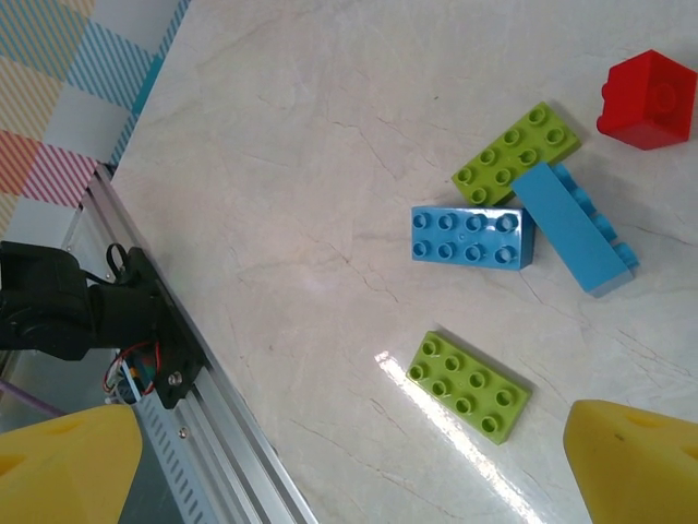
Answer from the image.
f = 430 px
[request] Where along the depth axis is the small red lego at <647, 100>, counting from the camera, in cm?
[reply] 17.9cm
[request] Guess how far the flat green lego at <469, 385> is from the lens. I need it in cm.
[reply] 23.0cm
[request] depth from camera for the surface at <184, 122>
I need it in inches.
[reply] 19.3in
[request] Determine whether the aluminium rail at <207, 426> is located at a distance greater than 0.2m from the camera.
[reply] Yes
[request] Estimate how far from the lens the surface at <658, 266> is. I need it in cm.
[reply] 19.5cm
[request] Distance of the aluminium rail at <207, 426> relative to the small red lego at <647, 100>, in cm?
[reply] 38.4cm
